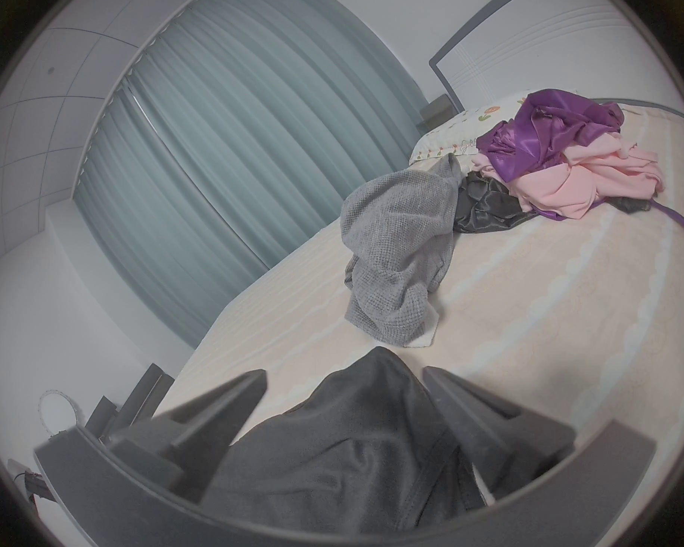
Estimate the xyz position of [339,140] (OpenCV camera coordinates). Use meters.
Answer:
(-0.014, -0.869, 1.120)

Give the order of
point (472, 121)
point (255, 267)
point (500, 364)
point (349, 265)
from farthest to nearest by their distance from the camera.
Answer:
point (255, 267)
point (472, 121)
point (349, 265)
point (500, 364)

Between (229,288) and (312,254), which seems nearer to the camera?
(312,254)

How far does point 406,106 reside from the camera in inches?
41.58

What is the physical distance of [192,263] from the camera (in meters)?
1.442

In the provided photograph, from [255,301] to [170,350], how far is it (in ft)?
6.693

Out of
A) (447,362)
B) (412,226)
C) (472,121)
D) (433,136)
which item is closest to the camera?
(447,362)

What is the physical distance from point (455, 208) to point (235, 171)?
143.8 cm

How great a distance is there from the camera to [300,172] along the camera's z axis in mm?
1199

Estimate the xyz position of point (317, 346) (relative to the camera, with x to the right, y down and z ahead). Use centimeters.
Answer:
(-3.4, 10.0, 25.5)

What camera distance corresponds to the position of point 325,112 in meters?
1.032

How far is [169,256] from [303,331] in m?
1.883

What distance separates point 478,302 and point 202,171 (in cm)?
169.9

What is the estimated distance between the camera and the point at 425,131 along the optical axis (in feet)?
3.638

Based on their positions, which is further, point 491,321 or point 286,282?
point 286,282

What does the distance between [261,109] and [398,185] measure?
137.6cm

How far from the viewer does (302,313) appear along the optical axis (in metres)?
0.367

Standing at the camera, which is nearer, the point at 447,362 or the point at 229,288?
the point at 447,362

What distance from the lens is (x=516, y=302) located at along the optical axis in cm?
12.8

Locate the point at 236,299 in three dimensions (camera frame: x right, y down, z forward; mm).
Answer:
(-684, 167, 1153)

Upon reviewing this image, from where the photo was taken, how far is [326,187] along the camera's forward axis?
4.112ft

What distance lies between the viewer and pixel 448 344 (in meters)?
0.146

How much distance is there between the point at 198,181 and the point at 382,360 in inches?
66.49
